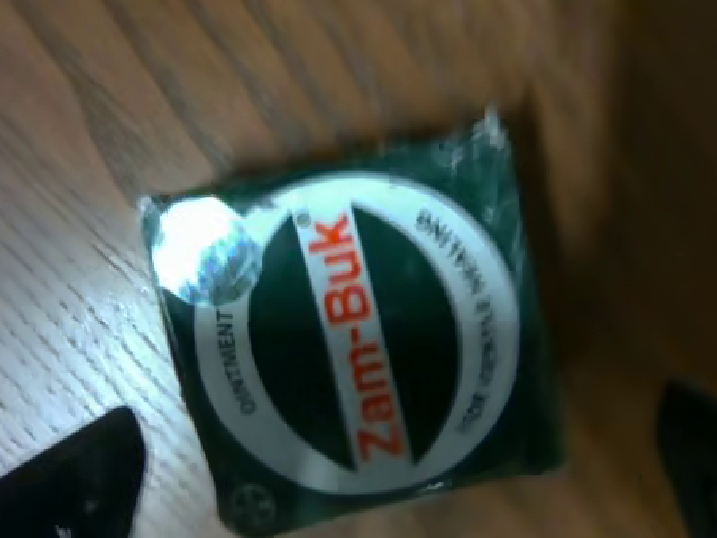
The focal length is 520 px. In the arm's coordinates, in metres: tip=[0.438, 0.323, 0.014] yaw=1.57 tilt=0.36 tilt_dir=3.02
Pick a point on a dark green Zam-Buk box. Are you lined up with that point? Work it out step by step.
Dark green Zam-Buk box: at (356, 348)
Going straight down, the gripper lands at: (382, 439)
Offset right in the image ≈ -0.005 m
Offset up in the image ≈ 0.019 m
Image right, in the arm's axes = (cos(yaw), sin(yaw)) = (cos(1.57), sin(1.57)) = (0.001, 1.000)
Image up, in the arm's axes = (-sin(yaw), cos(yaw)) = (-1.000, 0.001)
Move = offset right · image right + offset up · image up = -0.005 · (0.001, 1.000) + 0.019 · (-1.000, 0.001) = (-0.019, -0.005) m
Target = tip + move = (0.438, 0.323) + (-0.019, -0.005) = (0.419, 0.318) m
Length of the move = √((-0.019)² + (-0.005)²) = 0.01965 m
Lined up (within 0.02 m)? 0.01965 < 0.02, so yes
